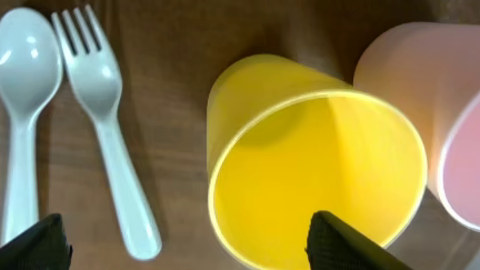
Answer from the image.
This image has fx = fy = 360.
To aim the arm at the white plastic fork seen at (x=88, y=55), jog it 0.050 meters to the left and 0.016 meters up.
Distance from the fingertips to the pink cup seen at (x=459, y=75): 0.107 meters.
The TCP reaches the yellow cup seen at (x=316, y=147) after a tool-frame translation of 0.060 meters to the right, 0.023 meters down and 0.077 meters forward.
